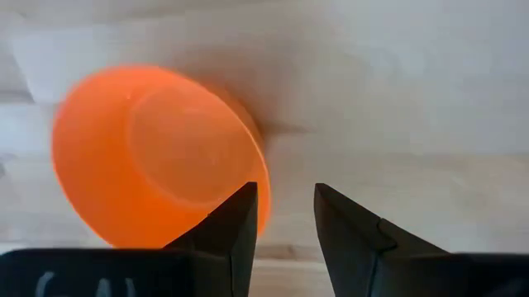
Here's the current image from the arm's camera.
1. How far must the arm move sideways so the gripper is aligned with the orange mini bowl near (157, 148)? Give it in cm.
left: 8.5
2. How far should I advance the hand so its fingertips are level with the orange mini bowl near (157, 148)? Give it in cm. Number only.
7.4
